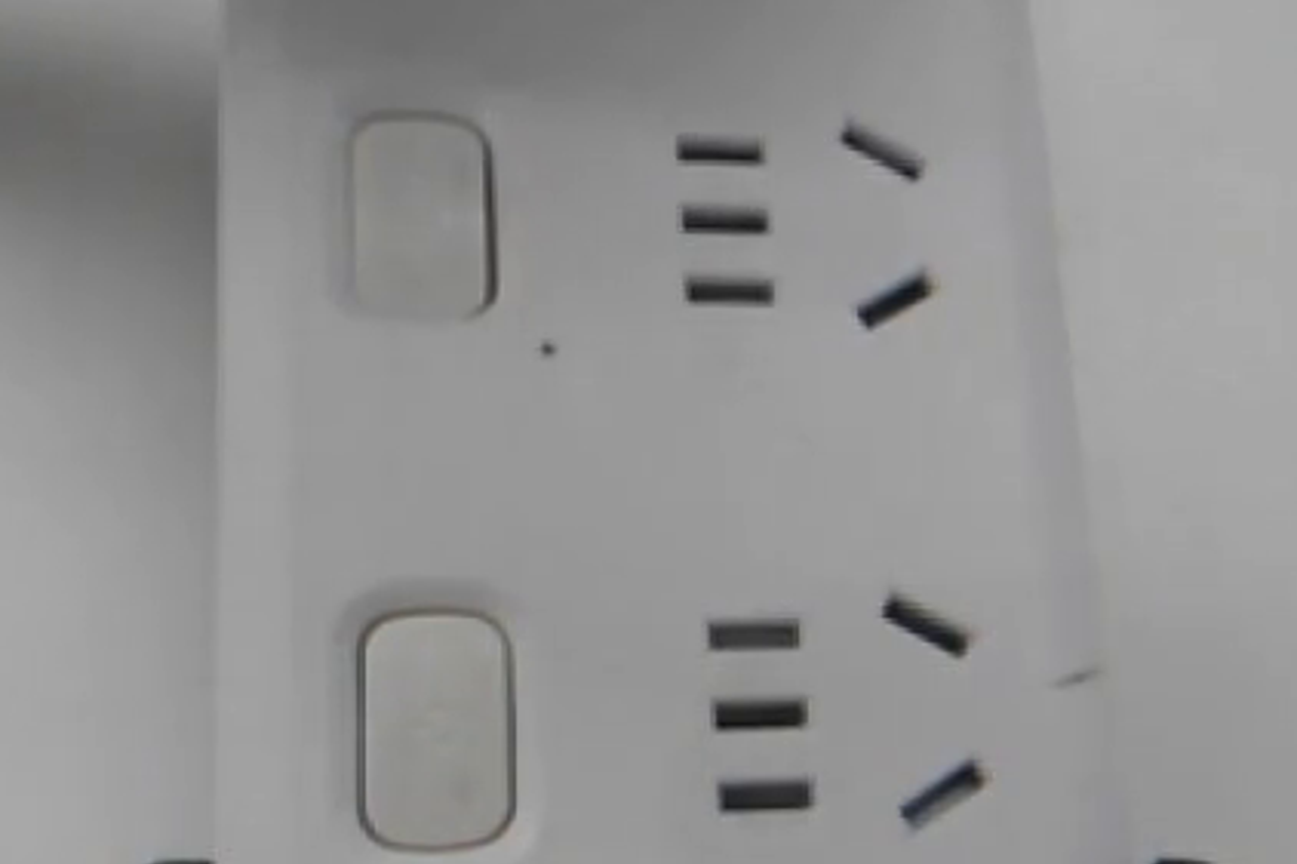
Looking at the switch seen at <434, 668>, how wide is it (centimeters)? I'd estimate 1.1 centimeters.
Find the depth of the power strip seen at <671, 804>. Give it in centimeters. That's 11.1 centimeters.
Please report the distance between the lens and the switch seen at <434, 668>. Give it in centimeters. 11.2 centimeters from the camera.
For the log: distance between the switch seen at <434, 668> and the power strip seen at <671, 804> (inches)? That's roughly 0.8 inches.
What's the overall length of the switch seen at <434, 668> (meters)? About 0.017 meters.
